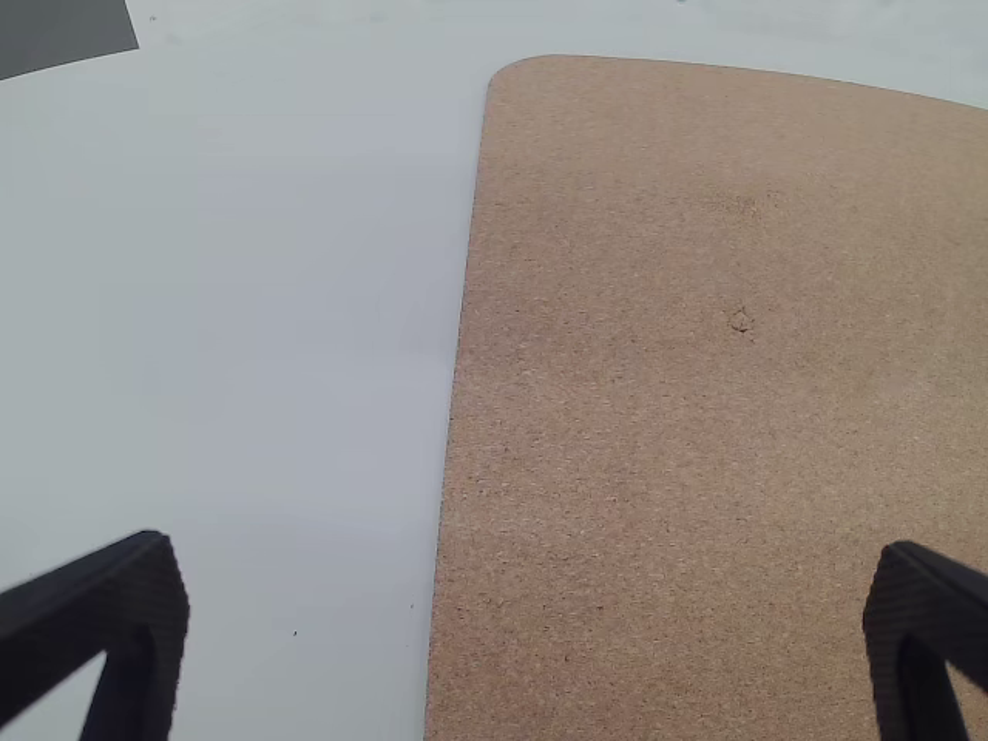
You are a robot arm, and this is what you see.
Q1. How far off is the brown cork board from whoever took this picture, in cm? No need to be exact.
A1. 35 centimeters

